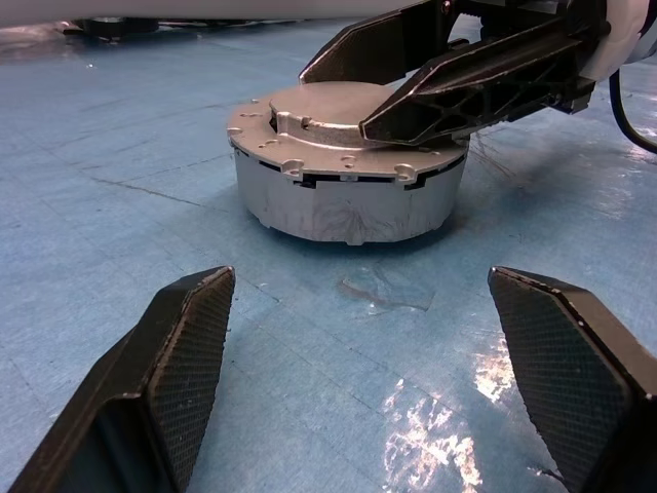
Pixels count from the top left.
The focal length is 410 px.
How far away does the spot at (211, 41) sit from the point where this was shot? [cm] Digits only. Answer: 53.4
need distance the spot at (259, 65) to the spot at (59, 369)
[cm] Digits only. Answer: 38.8
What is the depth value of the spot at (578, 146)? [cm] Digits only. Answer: 25.1
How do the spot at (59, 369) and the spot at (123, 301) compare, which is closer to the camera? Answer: spot at (59, 369)
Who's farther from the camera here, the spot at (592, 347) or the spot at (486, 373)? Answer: spot at (486, 373)
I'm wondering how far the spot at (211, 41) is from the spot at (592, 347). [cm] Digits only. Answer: 59.0
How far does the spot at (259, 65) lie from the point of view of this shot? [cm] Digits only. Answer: 42.1
